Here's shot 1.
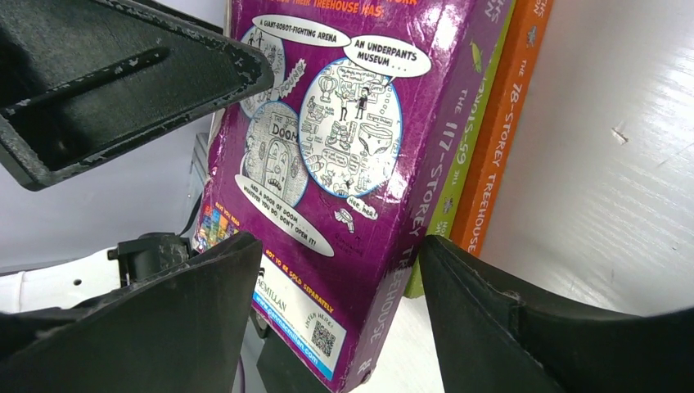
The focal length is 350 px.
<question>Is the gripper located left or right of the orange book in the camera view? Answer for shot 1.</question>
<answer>Left</answer>
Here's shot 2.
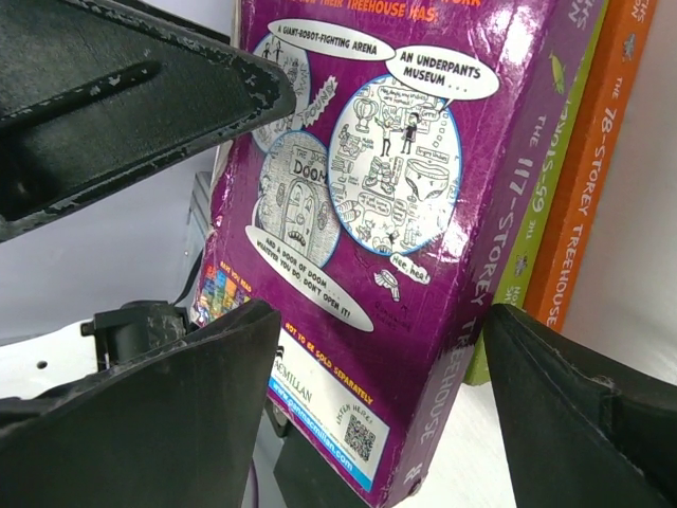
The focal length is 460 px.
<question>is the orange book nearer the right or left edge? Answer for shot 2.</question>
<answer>Right</answer>
